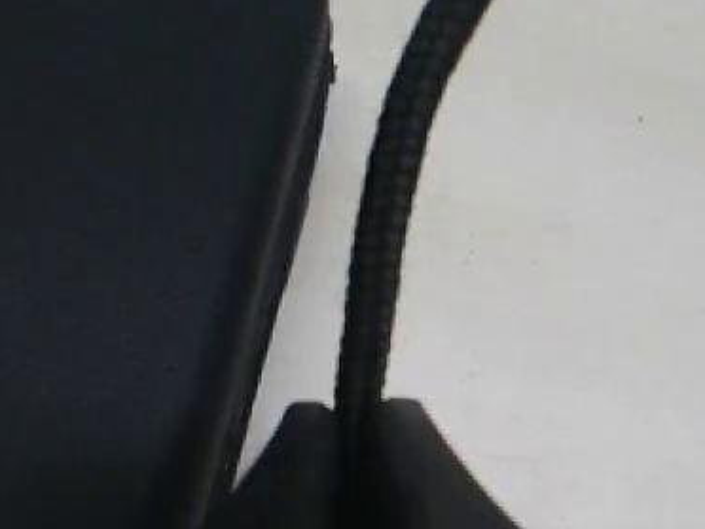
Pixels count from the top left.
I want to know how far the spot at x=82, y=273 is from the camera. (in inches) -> I'd say 5.7 inches.
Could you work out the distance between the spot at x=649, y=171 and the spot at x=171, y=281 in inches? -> Around 5.3 inches.
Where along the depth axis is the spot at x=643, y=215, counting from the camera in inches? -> The camera is 9.0 inches from the spot at x=643, y=215.
